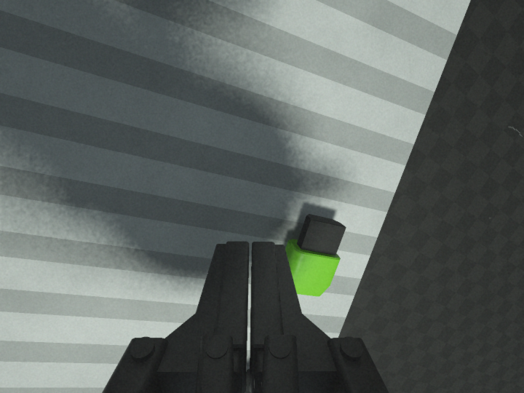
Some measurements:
I need to move sideways to line up with the plug, and the move is 3 cm to the right.
Along the gripper's pointing direction, the spot at pixel (x=265, y=210) lies ahead of the fingertips by 3 cm.
For a straight-on approach to the spot at pixel (x=268, y=105), shift the end effector 1 cm to the right and 5 cm up.
Measured sideways from the fingers, the position of the spot at pixel (x=298, y=263) is 2 cm to the right.
The axial distance from the jaws to the spot at pixel (x=268, y=105) is 4 cm.
